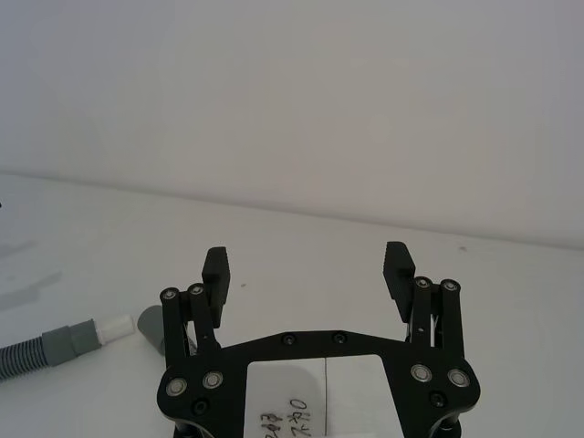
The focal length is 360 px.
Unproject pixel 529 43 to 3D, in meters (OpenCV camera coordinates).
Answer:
(0.222, -0.166, 0.334)

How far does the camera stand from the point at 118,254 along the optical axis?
0.39 meters

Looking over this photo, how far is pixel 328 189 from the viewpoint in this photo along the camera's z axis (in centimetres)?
46.7

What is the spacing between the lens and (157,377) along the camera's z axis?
0.28 meters

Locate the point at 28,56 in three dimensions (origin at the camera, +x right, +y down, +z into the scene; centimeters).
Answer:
(-34.4, -21.1, 46.0)

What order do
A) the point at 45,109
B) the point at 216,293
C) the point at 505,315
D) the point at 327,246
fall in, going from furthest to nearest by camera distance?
the point at 45,109 > the point at 327,246 > the point at 505,315 > the point at 216,293

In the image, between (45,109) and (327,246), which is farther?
(45,109)

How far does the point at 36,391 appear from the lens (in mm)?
263

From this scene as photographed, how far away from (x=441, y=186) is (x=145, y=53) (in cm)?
39.0

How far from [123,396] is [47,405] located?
0.168 feet

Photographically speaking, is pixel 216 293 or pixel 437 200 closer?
pixel 216 293

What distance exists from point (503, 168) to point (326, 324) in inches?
10.40

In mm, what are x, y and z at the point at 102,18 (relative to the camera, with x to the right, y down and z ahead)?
(-225, -236, 418)

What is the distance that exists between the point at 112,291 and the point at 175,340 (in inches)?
10.14

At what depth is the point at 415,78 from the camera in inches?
14.58

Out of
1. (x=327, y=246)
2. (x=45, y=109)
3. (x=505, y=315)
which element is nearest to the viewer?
(x=505, y=315)

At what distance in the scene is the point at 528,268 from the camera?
40.5 centimetres

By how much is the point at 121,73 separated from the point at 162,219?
0.19m

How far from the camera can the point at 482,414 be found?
26.4 cm

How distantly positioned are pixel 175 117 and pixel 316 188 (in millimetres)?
205

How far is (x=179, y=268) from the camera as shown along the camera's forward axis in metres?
0.38

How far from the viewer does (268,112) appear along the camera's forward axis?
43.0 centimetres

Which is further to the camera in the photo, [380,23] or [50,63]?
[50,63]
